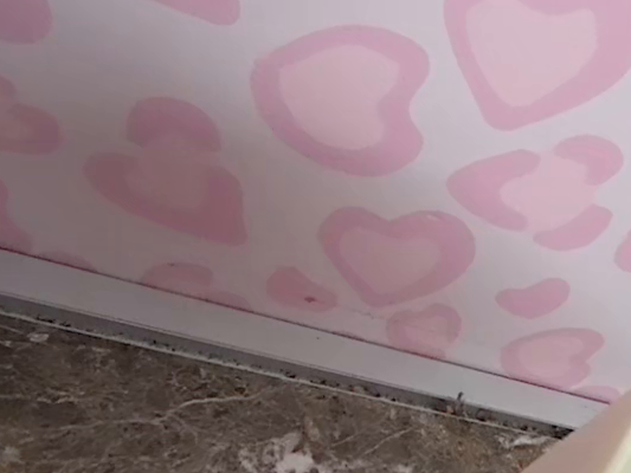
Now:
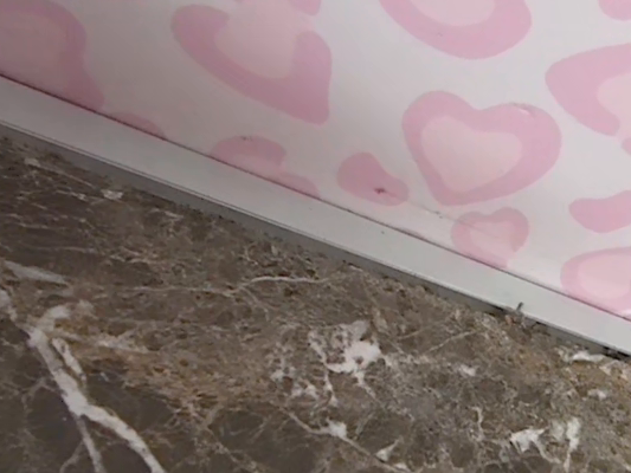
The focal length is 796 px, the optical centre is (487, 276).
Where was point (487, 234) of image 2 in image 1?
[421, 329]
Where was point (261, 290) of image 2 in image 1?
[189, 414]
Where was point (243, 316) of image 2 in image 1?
[172, 442]
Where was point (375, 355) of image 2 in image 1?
[308, 465]
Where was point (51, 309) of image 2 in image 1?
out of view
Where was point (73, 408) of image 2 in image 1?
out of view
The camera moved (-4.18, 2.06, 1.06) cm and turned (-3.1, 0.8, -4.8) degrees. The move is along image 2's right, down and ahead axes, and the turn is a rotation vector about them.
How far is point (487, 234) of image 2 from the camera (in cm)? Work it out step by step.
In image 1: (421, 329)
Lens distortion: small
Without the rotation = (421, 329) rotated by (3.1, -0.8, 4.8) degrees = (408, 280)
Parallax in x = 408 - 487 = -79 px
Pixels from centre = 408 - 487 = -79 px
Depth = (focal length * move right - pixels from centre * move ahead) / parallax = (796 * (-4.18) - (-79) * 1.06) / (-79) = (-3327.28 - (-83.74)) / (-79) = -3243.54 / (-79) = 41.1 cm
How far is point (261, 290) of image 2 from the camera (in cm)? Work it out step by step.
In image 1: (189, 414)
Lens distortion: small, but non-square pixels can throw off triangulation
Estimated depth ≈ 33.4 cm
